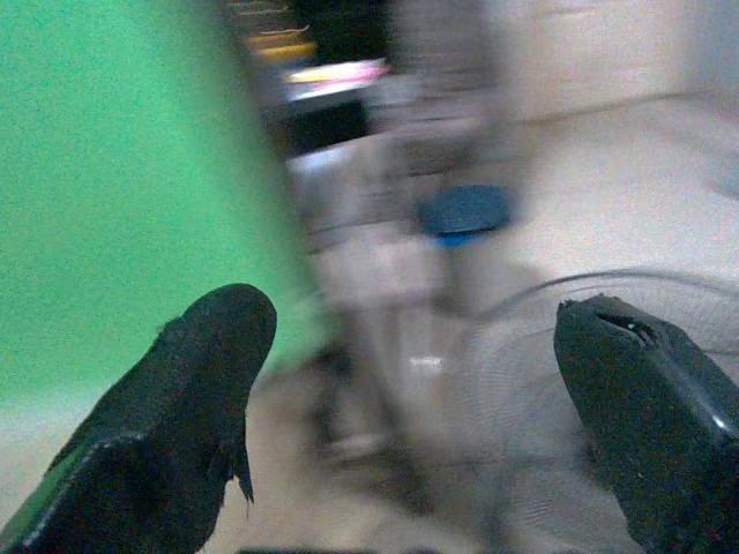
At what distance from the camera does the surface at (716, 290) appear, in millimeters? ~450 millimeters
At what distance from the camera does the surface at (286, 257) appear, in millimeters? ~230 millimeters
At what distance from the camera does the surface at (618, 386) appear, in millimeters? ~78 millimeters
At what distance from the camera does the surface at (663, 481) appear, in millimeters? ~67 millimeters
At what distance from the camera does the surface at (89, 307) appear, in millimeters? ~237 millimeters
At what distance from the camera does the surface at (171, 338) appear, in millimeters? ~74 millimeters
